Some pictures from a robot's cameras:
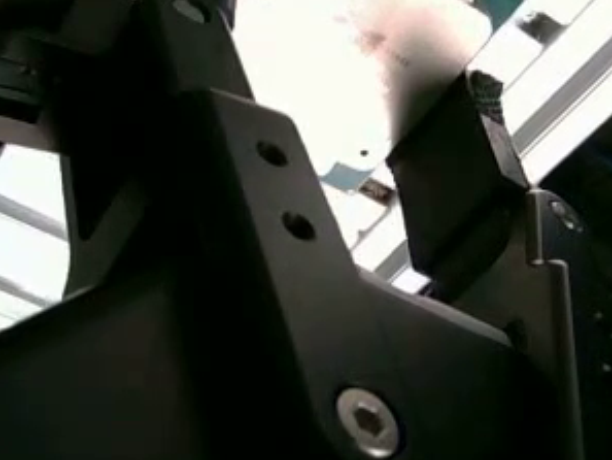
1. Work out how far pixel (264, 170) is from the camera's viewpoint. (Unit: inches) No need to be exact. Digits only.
3
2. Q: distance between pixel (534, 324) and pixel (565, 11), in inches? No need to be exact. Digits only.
7
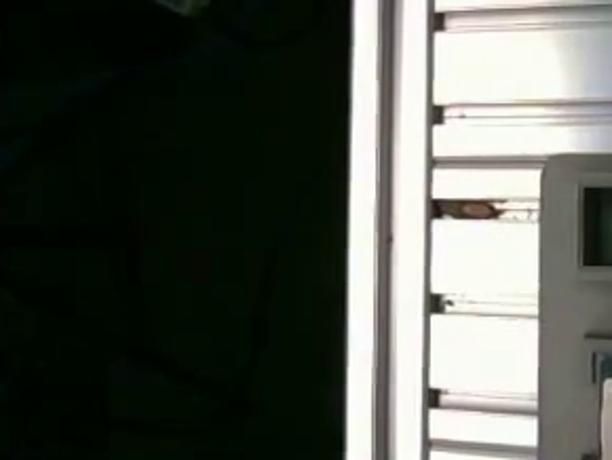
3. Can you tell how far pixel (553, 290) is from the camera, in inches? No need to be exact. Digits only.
13
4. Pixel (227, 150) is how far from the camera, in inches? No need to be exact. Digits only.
49
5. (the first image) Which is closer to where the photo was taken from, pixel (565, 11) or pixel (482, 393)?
pixel (482, 393)
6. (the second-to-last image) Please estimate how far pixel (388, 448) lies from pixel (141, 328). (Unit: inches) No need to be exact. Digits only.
1
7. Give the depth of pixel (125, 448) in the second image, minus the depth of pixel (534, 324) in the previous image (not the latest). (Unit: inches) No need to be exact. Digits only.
47
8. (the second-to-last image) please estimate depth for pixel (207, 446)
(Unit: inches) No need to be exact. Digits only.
3
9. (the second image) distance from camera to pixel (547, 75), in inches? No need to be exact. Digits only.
13
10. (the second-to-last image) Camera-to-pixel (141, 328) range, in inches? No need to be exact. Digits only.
3
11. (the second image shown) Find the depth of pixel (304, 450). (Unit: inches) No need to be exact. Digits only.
47
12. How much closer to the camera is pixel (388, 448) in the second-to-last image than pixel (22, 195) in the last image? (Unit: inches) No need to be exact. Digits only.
51
